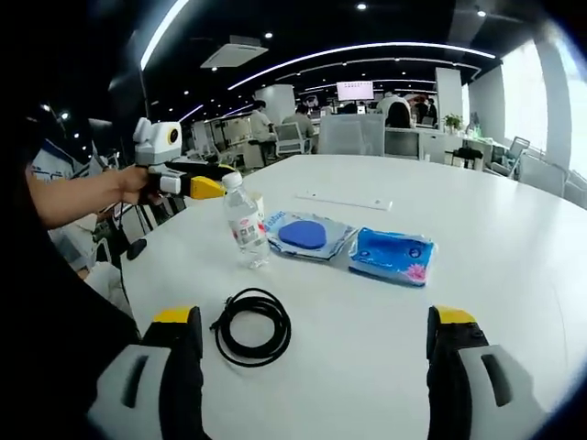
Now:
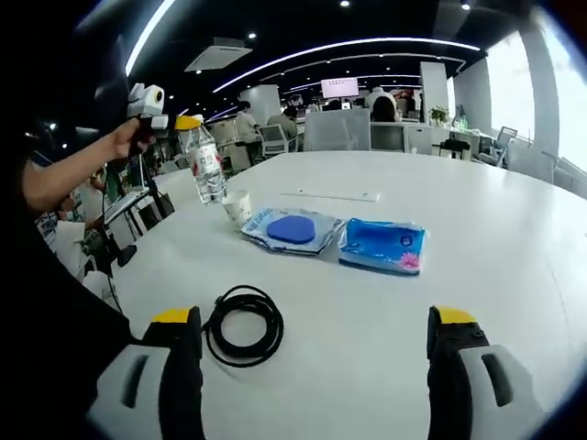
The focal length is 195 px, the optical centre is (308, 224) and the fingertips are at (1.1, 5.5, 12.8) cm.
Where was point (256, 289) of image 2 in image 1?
[265, 292]
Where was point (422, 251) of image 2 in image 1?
[429, 264]
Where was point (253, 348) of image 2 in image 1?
[261, 349]
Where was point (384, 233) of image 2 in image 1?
[394, 244]
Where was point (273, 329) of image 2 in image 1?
[281, 331]
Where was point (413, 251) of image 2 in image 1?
[420, 263]
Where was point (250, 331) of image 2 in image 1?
[259, 332]
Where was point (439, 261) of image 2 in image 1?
[446, 274]
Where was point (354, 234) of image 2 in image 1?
[365, 243]
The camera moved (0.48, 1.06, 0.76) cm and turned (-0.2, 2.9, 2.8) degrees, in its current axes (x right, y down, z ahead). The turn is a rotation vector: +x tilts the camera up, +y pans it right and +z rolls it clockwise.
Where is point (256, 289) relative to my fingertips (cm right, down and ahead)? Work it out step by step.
In image 1: (265, 292)
Lens distortion: small
Corrected for the turn = (265, 292) rotated by (0.2, -2.9, -2.8) degrees = (258, 294)
Parallax in y = 294 - 289 = 5 px, too small to triangulate
Estimated depth: about 27.9 cm
Right of the camera: about -8.1 cm
Down from the camera: about 10.0 cm
From the fingertips = (right, down, depth) - fingertips = (-8.1, 10.0, 27.9) - (1.1, 5.5, 12.8) = (-9.2, 4.5, 15.1) cm
Between the fingers? no
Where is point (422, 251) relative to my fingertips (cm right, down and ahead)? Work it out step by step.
In image 1: (429, 264)
Lens distortion: too large to triangulate
Estimated depth: about 28.7 cm
Right of the camera: about 19.2 cm
Down from the camera: about 4.7 cm
From the fingertips = (right, down, depth) - fingertips = (19.2, 4.7, 28.7) - (1.1, 5.5, 12.8) = (18.1, -0.8, 15.9) cm
Between the fingers? no
